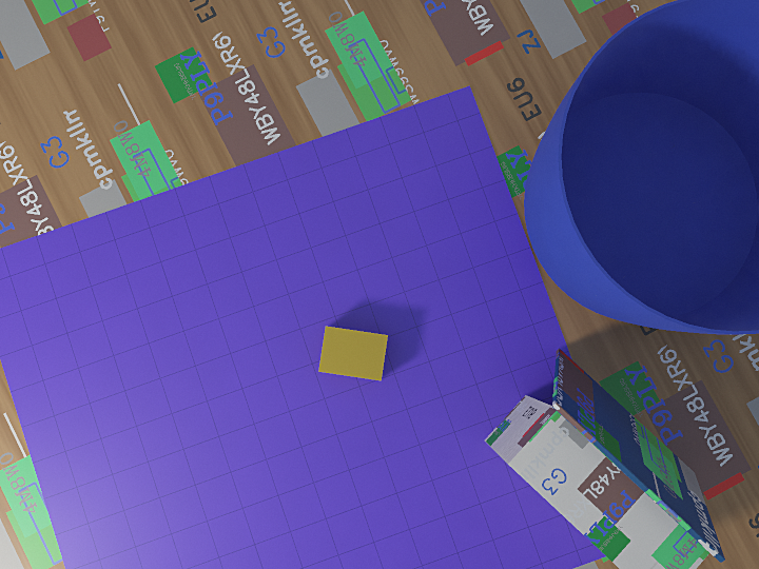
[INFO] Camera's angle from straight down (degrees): 4
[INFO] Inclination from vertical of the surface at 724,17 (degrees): 2
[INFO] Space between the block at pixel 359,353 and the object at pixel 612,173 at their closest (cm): 13.3
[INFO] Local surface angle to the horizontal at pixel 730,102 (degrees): 84
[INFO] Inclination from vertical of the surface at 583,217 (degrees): 90
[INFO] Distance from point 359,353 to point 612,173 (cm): 25.2
